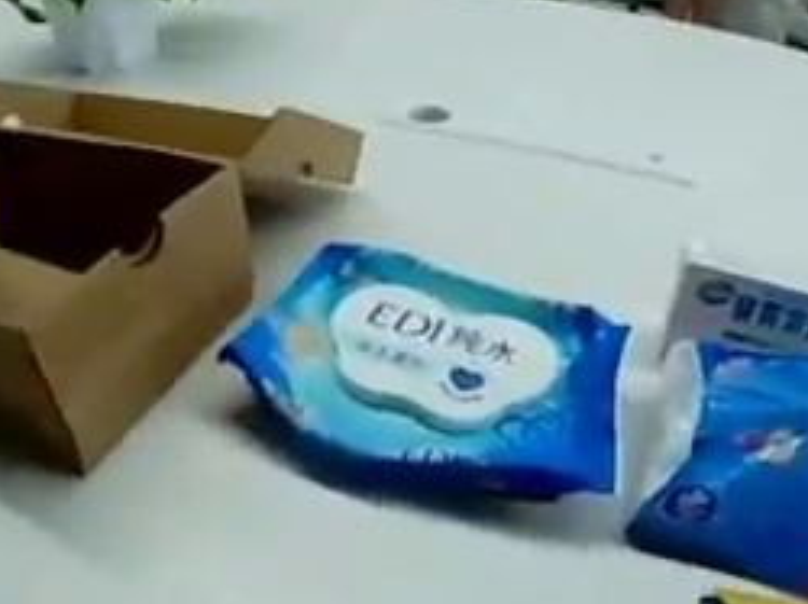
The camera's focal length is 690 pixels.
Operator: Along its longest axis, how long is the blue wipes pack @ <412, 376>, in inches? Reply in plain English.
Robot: Taking its longest dimension, the blue wipes pack @ <412, 376> measures about 6.9 in.
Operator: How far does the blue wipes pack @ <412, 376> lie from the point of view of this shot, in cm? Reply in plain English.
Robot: The estimated depth of the blue wipes pack @ <412, 376> from the camera is 30.0 cm.
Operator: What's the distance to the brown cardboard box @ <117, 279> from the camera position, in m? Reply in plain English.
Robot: The brown cardboard box @ <117, 279> has a depth from the camera of 0.296 m.
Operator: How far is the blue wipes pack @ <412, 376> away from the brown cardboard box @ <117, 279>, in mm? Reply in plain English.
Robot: The actual distance between the blue wipes pack @ <412, 376> and the brown cardboard box @ <117, 279> is close to 137 mm.
